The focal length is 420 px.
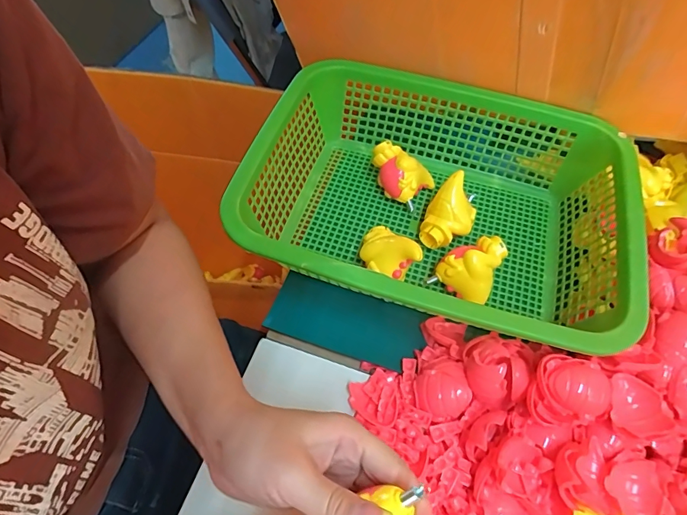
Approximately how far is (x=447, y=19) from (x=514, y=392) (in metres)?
0.36

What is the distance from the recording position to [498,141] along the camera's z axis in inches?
18.62

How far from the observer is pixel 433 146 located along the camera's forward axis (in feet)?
1.64

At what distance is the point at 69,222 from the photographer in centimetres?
24.9

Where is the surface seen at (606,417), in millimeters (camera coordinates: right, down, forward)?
(194, 118, 310)

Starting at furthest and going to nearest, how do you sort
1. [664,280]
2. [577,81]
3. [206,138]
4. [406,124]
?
1. [206,138]
2. [406,124]
3. [577,81]
4. [664,280]

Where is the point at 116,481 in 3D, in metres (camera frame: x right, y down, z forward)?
(-0.174, 0.173, 0.323)

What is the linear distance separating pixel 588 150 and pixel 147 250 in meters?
0.44

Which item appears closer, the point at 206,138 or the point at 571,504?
the point at 571,504

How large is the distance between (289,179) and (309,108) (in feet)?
0.27

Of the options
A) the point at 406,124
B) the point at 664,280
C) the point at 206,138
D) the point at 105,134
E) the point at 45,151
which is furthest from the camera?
the point at 206,138

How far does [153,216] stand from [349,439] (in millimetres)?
234

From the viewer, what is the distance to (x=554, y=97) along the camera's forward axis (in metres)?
0.44

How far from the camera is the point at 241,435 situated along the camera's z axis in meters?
0.23

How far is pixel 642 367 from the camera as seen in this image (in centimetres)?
31.4

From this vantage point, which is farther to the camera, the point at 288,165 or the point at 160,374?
the point at 288,165

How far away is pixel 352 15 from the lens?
1.580 feet

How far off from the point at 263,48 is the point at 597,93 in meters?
0.78

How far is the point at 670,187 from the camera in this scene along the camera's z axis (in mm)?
444

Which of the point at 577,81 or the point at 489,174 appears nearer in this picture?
the point at 577,81

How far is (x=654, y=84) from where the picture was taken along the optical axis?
38.1cm

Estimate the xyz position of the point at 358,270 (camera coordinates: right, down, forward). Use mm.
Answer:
(11, 10, 328)

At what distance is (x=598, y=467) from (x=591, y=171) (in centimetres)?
28.6
